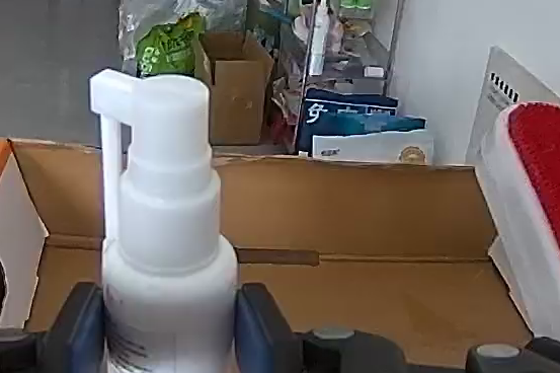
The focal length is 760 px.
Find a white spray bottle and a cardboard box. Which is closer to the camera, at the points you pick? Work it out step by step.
White spray bottle: pixel (167, 256), depth: about 12.8 cm
Cardboard box: pixel (229, 60), depth: about 246.6 cm
Comparison: 12.8 < 246.6
Answer: white spray bottle
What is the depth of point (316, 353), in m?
0.10
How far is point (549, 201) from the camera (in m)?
0.20
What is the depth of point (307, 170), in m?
0.43
